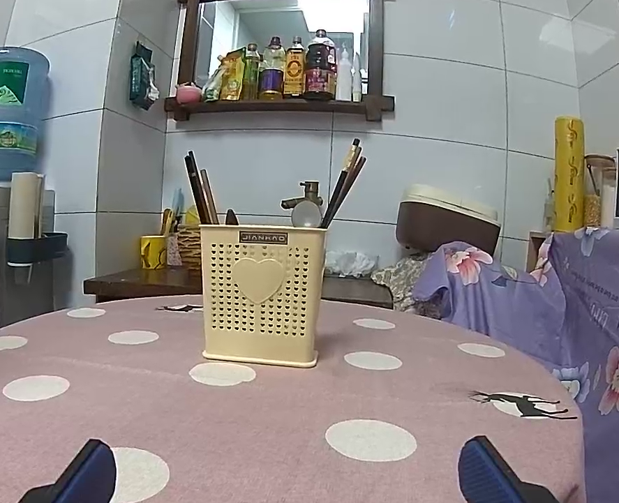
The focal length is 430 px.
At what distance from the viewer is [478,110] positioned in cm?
132.3

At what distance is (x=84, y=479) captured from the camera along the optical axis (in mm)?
81

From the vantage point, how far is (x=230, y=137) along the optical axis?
143.1 centimetres

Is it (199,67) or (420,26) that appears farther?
(199,67)

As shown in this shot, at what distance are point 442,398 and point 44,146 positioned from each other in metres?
1.248

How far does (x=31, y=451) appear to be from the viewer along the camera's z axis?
233 millimetres

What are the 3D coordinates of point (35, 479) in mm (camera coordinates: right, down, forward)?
(-174, 137, 201)

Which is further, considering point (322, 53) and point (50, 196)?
point (322, 53)

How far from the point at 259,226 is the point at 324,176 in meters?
0.974

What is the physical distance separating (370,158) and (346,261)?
0.356 meters

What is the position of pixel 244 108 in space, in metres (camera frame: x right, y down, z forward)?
(-0.211, -0.488, 1.384)

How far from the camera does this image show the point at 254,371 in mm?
442

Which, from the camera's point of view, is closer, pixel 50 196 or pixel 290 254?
pixel 290 254

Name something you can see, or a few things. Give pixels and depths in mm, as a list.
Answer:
- pink polka-dot cloth (244, 462): 260 mm

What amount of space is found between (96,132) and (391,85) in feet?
3.047

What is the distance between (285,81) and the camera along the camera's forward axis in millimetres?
1317

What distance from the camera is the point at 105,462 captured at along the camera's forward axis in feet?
0.304

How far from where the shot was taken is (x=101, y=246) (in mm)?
1114
